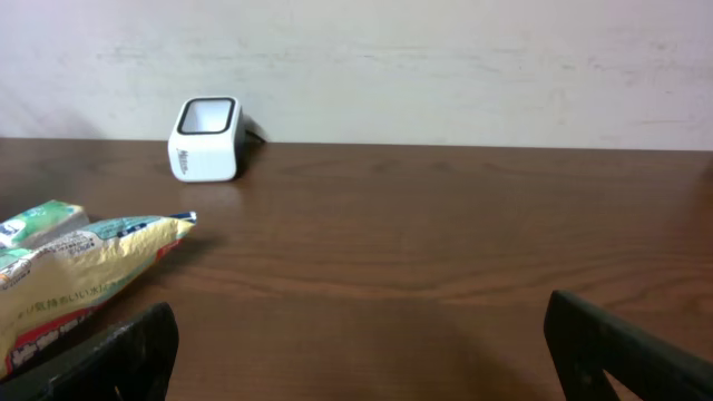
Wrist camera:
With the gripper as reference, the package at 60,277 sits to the left.
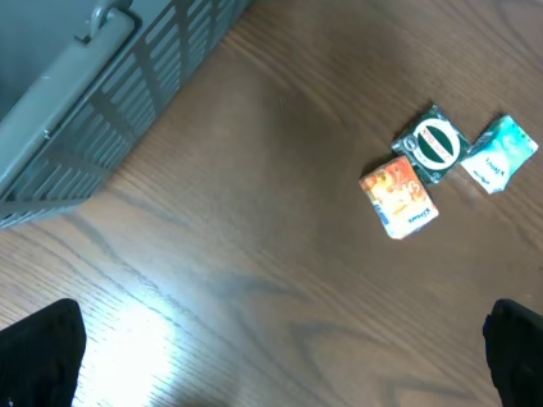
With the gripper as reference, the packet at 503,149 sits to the right.
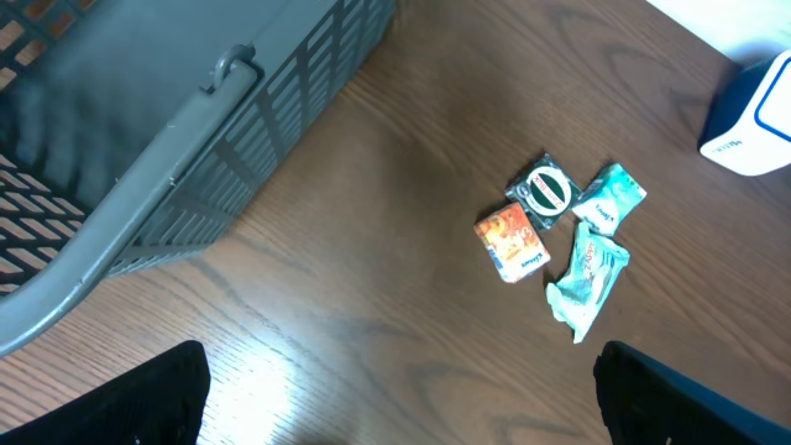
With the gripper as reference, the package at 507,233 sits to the right.
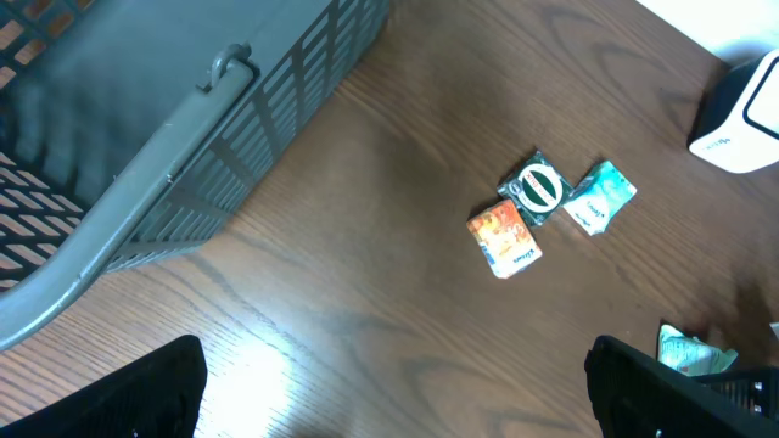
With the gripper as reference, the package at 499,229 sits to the right.
